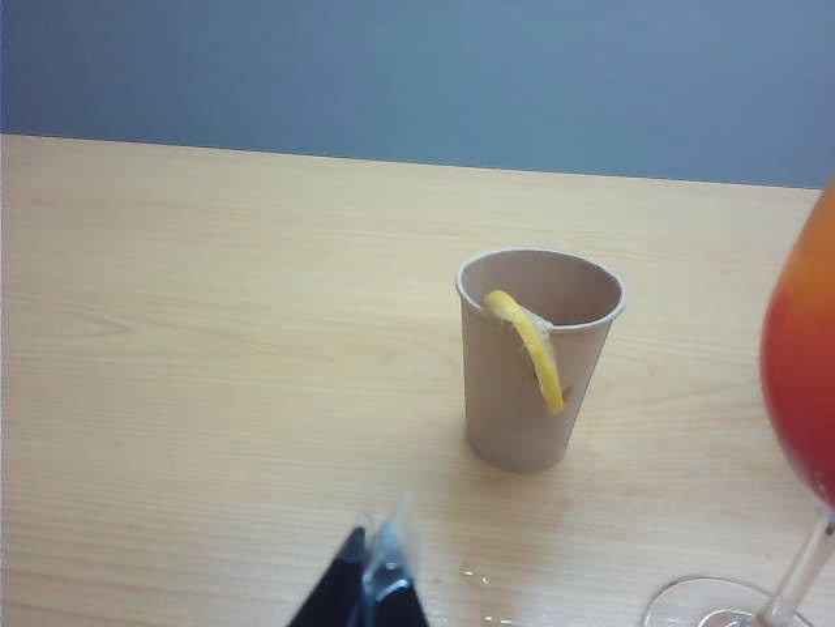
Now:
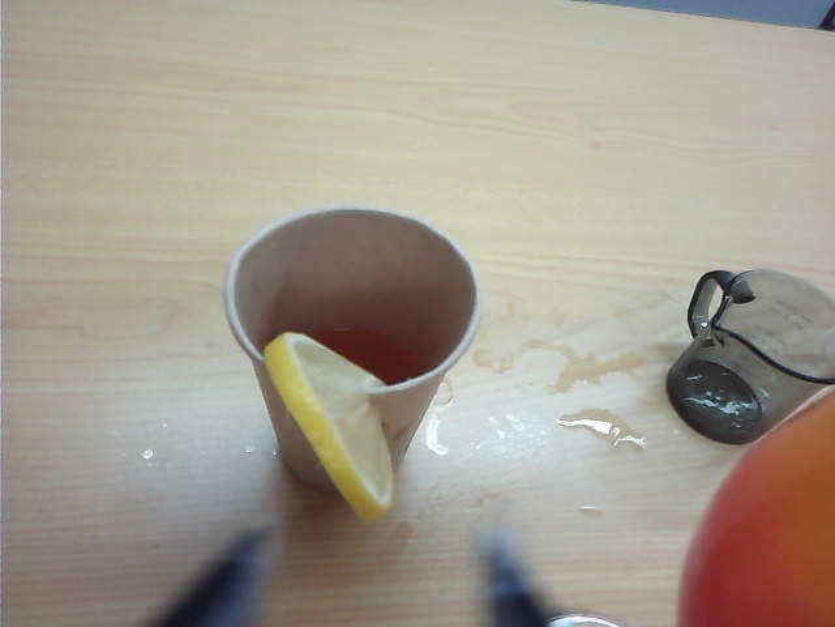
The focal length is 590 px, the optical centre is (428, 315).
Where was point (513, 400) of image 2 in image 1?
[657, 431]
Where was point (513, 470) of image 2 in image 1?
[659, 476]
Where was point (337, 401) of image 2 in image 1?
[531, 320]
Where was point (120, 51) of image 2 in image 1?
[355, 213]
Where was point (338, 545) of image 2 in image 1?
[512, 503]
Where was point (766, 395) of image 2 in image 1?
out of view
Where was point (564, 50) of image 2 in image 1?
[691, 213]
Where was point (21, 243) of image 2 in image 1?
[292, 310]
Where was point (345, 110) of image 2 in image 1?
[511, 246]
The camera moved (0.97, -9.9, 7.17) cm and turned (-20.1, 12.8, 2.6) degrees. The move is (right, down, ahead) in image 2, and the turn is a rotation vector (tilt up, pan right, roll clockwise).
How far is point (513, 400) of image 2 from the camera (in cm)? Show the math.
Same point in image 1: (657, 431)
Lens distortion: small
Without the rotation = (657, 431) rotated by (20.1, -12.8, -2.6) degrees = (514, 213)
Disparity in y = 213 − 400 = -187 px
Pixels from centre = 213 − 315 = -102 px
Depth = (focal length × move down − pixels from centre × move ahead) ÷ disparity = (590 × (-9.9) − (-102) × 7.17) ÷ (-187) = (-5841 − (-731.34)) ÷ (-187) = -5109.66 ÷ (-187) = 27.3 cm
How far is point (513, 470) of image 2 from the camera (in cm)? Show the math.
Same point in image 1: (659, 476)
Lens distortion: small
Without the rotation = (659, 476) rotated by (20.1, -12.8, -2.6) degrees = (514, 254)
Disparity in y = 254 − 470 = -216 px
Pixels from centre = 254 − 315 = -61 px
Depth = (focal length × move down − pixels from centre × move ahead) ÷ disparity = (590 × (-9.9) − (-61) × 7.17) ÷ (-216) = (-5841 − (-437.37)) ÷ (-216) = -5403.63 ÷ (-216) = 25.0 cm
